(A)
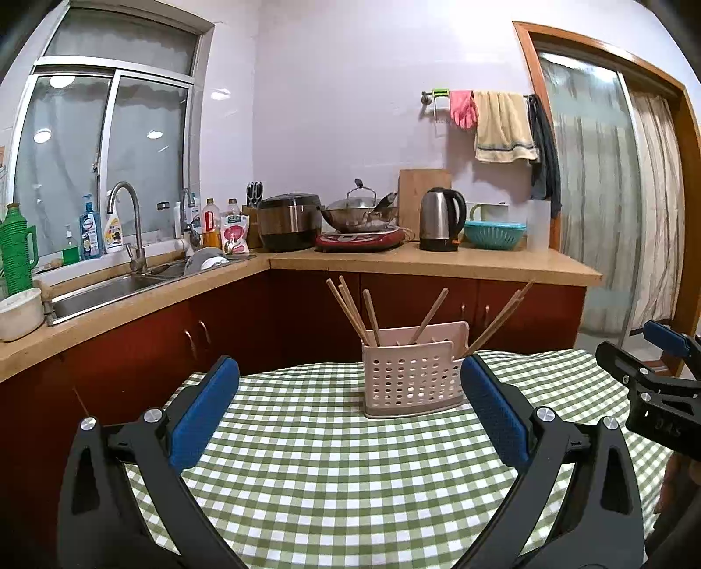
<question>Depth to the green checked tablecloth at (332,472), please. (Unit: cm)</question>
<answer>30.9</answer>
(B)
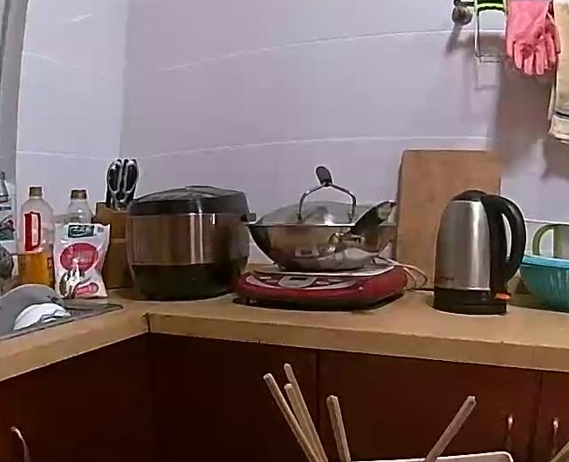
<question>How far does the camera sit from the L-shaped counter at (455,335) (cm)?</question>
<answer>79.1</answer>
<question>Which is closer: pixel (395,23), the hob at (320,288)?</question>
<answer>hob at (320,288)</answer>
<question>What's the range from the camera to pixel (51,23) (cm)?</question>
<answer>145.6</answer>
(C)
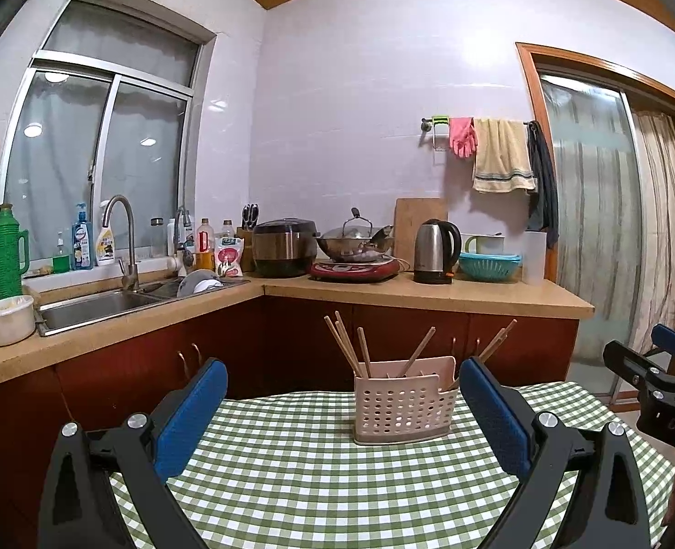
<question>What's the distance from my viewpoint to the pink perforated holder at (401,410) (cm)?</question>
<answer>42.4</answer>
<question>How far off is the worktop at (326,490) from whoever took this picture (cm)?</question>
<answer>33.0</answer>
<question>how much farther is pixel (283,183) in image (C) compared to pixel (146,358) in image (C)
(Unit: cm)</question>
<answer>102.8</answer>
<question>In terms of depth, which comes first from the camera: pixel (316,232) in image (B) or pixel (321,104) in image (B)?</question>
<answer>pixel (316,232) in image (B)</answer>
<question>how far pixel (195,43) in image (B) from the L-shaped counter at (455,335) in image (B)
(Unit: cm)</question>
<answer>126.2</answer>
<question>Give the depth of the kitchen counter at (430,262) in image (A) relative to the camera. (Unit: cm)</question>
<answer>75.0</answer>
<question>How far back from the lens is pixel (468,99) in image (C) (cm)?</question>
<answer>111.0</answer>
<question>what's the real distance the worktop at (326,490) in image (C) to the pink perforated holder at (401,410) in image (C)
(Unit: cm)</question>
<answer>18.3</answer>
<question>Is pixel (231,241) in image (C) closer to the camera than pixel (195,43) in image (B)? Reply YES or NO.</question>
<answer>YES</answer>
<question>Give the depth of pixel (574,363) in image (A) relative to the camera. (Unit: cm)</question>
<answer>47.0</answer>
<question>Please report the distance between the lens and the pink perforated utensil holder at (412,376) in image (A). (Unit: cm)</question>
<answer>39.9</answer>
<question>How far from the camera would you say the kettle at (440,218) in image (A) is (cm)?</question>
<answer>90.1</answer>
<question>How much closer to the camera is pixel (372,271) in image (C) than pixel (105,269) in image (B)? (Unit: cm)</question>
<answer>30.3</answer>
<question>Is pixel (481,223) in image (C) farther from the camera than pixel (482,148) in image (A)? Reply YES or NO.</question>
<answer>YES</answer>
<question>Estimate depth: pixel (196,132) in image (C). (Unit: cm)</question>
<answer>128.7</answer>
